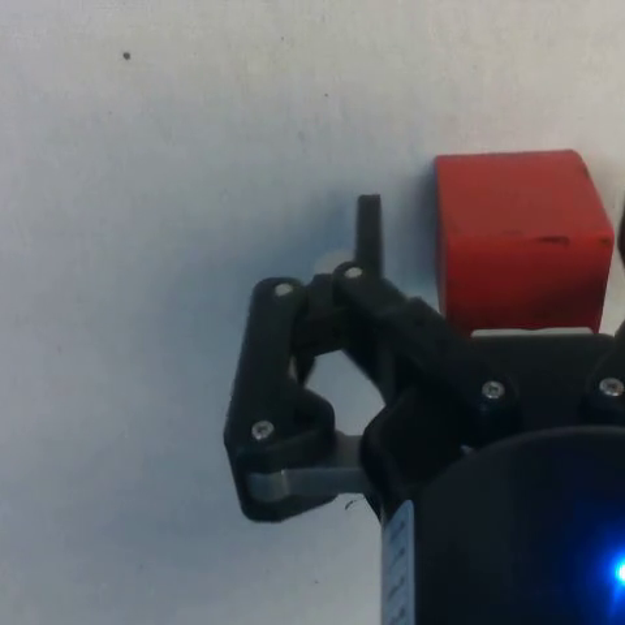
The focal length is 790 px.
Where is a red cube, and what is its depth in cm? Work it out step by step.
Position in the image: (526, 237)
Edge pixels: (439, 243), (613, 240)
Apparent size = sqrt((613 - 439)**2 + (243 - 240)**2) = 174 px
True size ~ 4.9 cm
Depth = focal length * true size / apparent size = 790 * 4.9 / 174 = 22.2 cm
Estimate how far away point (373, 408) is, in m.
0.34
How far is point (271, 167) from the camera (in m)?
0.27
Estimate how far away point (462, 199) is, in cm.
24.1
